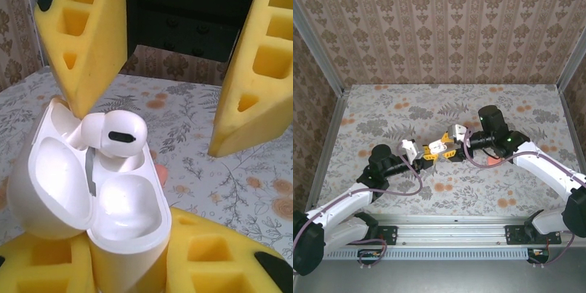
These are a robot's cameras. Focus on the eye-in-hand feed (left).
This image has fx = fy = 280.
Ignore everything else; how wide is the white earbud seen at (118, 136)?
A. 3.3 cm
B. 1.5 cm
B. 1.5 cm
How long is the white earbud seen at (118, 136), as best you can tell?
2.1 cm
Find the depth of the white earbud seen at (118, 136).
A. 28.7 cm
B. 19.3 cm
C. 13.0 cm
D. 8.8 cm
D. 8.8 cm
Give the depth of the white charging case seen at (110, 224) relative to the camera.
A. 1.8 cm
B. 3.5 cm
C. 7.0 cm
C. 7.0 cm
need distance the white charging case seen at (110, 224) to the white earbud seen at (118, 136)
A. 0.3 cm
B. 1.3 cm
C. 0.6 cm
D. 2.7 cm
D. 2.7 cm
